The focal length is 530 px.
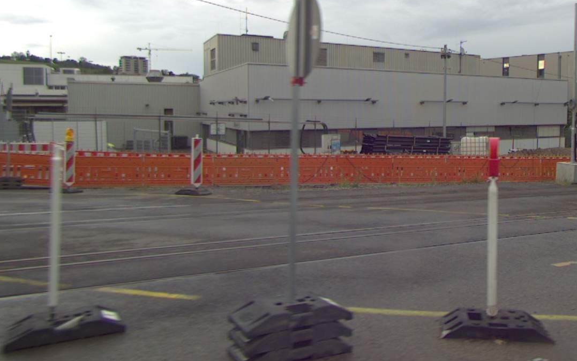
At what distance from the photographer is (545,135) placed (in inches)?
2030

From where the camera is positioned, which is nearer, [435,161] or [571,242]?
[571,242]

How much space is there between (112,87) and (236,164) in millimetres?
38784

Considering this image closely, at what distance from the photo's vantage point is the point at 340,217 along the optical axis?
29.5ft

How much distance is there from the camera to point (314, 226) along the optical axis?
8.27 metres

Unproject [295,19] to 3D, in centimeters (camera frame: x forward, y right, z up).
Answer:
(354, 5, 105)

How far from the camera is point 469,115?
152ft

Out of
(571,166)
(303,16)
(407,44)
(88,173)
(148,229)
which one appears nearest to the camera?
(303,16)

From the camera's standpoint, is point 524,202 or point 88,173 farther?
point 88,173

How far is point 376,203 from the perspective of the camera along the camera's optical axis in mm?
10691

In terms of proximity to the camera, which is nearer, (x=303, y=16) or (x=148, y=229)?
(x=303, y=16)

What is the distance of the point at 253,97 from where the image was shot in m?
37.0

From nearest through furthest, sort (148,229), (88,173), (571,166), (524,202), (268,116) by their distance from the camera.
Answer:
(148,229), (524,202), (88,173), (571,166), (268,116)

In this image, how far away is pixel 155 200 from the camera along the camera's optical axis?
1102cm

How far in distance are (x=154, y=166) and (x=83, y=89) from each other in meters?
35.8

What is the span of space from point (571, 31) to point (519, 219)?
13331mm

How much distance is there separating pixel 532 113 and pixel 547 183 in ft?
128

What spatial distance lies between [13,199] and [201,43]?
4761cm

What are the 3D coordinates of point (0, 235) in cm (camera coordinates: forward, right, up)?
(771, -379, -69)

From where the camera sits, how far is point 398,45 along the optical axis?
58.6m

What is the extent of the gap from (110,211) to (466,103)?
41.6 m

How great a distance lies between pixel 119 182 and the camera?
16373mm

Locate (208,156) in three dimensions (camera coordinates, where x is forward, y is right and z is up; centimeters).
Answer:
(1810, -263, 77)
